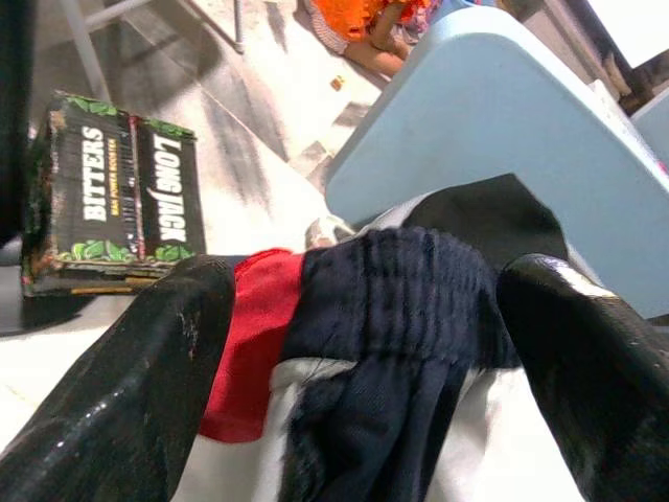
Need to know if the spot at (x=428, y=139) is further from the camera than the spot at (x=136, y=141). no
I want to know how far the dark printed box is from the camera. around 0.569 meters
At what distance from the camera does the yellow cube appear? I'd need a view that shows the yellow cube, and this one doesn't.
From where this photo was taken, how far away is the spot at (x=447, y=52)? around 0.252 meters
